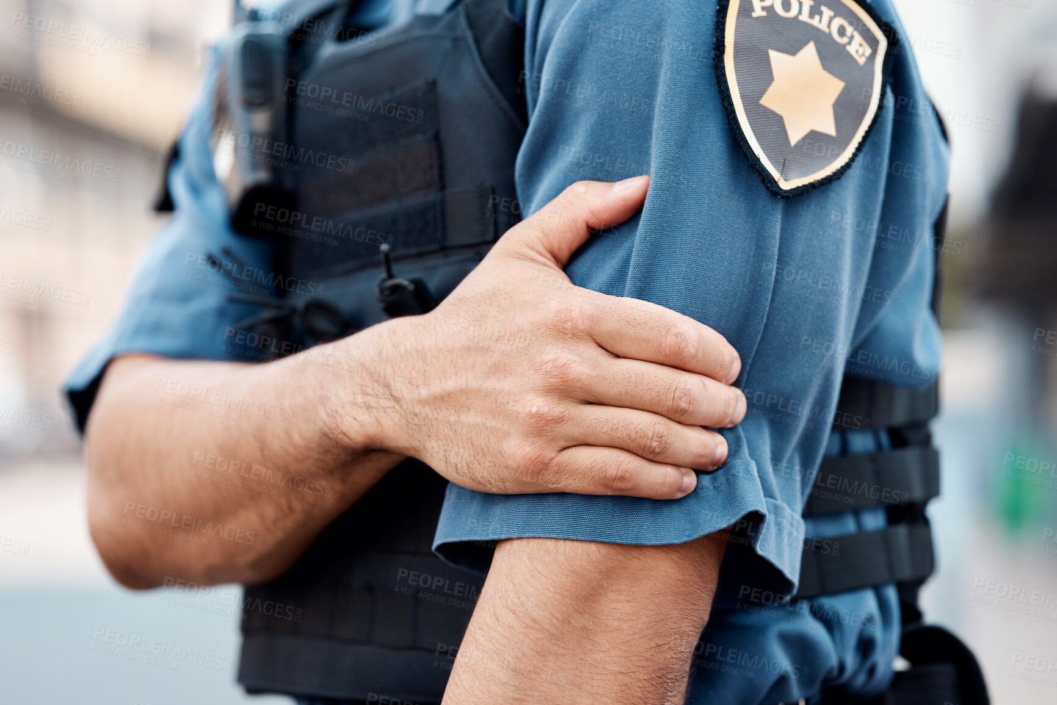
Operator: Give an estimate of the distance between the black velcro strap near 866,560 and the surface at 529,587. Answer in inches. Round it. Use a full sentence.
Robot: A straight line from the black velcro strap near 866,560 to the surface at 529,587 would be 10 inches long.
Operator: Need depth of the black velcro strap near 866,560 from the camera. Answer in inches. Round it. Use a full sentence.
Robot: The camera is separated from the black velcro strap near 866,560 by 25 inches.
Operator: Work out how far the surface at 734,192 is from the camera's viewpoint. Answer in inches. Round it. Use a full sentence.
Robot: The camera is separated from the surface at 734,192 by 21 inches.
Operator: Along the viewing direction, how far away is the surface at 670,489 (inches)? Round it. Use a full sentence.
Robot: The distance from the camera to the surface at 670,489 is 20 inches.
Operator: How far from the camera would you say the surface at 444,115 is (inches)? Round it. Use a full sentence.
Robot: The distance from the camera to the surface at 444,115 is 26 inches.
Operator: Please report the distance between the lens and the surface at 529,587. Answer in inches. Round it. Tell me briefly.
Robot: The scene depth at the surface at 529,587 is 20 inches.
Operator: Could you work out the distance between the surface at 670,489 and the surface at 444,115 (inches)? Round it. Use a full sentence.
Robot: The actual distance between the surface at 670,489 and the surface at 444,115 is close to 12 inches.
